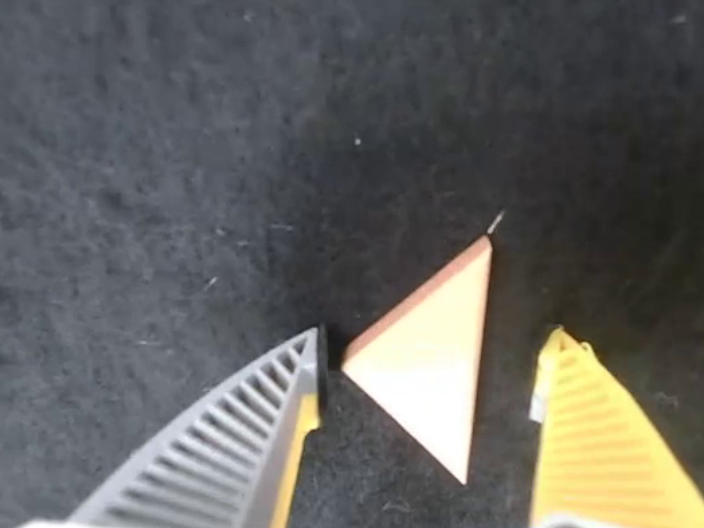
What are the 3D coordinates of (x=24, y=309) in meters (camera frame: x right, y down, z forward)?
(-0.060, 0.008, 0.114)

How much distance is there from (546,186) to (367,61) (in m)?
0.035

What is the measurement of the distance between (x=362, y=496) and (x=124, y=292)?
65mm

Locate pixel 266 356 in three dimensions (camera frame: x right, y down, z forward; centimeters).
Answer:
(-1.5, 1.6, 10.9)

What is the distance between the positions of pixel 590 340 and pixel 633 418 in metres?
0.019

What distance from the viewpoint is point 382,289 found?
0.109 metres

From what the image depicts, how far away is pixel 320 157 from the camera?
3.90 inches

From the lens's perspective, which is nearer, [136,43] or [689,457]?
[136,43]

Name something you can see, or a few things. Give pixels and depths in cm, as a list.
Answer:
- pale triangle (427, 356): 11.0 cm

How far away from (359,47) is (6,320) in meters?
0.082

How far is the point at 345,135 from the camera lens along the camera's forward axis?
97 millimetres

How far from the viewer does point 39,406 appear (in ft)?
0.405

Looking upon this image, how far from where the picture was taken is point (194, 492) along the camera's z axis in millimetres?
85

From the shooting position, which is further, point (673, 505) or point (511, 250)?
point (511, 250)

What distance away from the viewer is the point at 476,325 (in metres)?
0.108

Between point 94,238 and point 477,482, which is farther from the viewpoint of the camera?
point 477,482

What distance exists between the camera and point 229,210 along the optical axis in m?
0.104

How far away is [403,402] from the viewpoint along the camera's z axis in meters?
0.114
